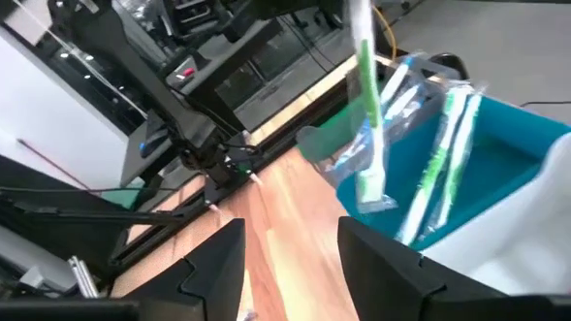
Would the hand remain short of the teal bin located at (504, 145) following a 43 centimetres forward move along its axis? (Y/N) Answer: N
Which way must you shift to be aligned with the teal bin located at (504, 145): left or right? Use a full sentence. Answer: The teal bin located at (504, 145) is positioned to the gripper's right.
